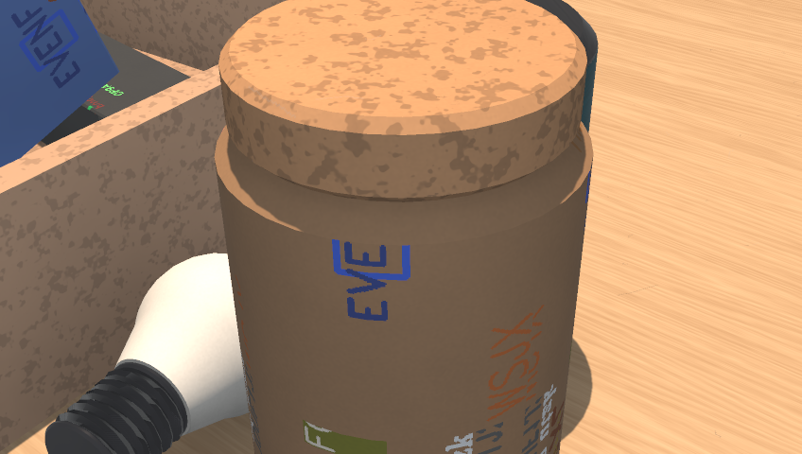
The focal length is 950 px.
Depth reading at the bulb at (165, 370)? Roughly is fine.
Estimated at 244 mm.
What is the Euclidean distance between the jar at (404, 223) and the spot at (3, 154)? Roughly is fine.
Best guess: 196 mm.
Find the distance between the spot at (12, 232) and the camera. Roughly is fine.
Roughly 249 mm from the viewpoint.
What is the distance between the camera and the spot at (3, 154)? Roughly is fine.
The camera is 298 mm from the spot at (3, 154).
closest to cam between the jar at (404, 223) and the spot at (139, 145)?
The jar at (404, 223) is nearer.
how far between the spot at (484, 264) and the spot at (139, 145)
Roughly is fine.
Roughly 154 mm in a straight line.
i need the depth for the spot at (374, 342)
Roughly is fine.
Around 160 mm.
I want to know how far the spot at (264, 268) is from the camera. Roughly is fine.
It's 163 mm away.
